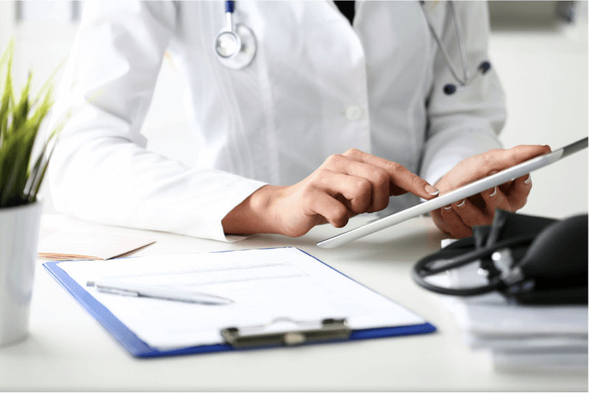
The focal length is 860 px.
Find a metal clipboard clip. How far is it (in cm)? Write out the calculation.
Position in the image: (288, 335)
Opposite edges: (224, 337), (349, 330)
Size in pixels = √((349 − 224)² + (337 − 330)²) = 125 px
Actual size ≈ 10.2 cm
Distance from the camera = focal length × actual size / size in pixels = 860 × 10.2 / 125 = 70.2 cm
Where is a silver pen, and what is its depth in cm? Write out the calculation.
Position in the image: (157, 292)
Opposite edges: (86, 283), (232, 301)
Size in pixels = √((232 − 86)² + (301 − 283)²) = 147 px
Actual size ≈ 13.5 cm
Distance from the camera = focal length × actual size / size in pixels = 860 × 13.5 / 147 = 79.0 cm
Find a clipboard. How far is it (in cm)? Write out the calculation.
Position in the image: (232, 332)
Opposite edges: (48, 272), (432, 332)
Size in pixels = √((432 − 48)² + (332 − 272)²) = 389 px
Actual size ≈ 31.8 cm
Distance from the camera = focal length × actual size / size in pixels = 860 × 31.8 / 389 = 70.3 cm
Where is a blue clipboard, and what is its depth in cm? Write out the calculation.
Position in the image: (150, 350)
Opposite edges: (43, 266), (432, 331)
Size in pixels = √((432 − 43)² + (331 − 266)²) = 394 px
Actual size ≈ 33.3 cm
Distance from the camera = focal length × actual size / size in pixels = 860 × 33.3 / 394 = 72.7 cm
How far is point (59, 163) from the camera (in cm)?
116.8
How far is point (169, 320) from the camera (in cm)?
72.9
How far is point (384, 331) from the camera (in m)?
0.72
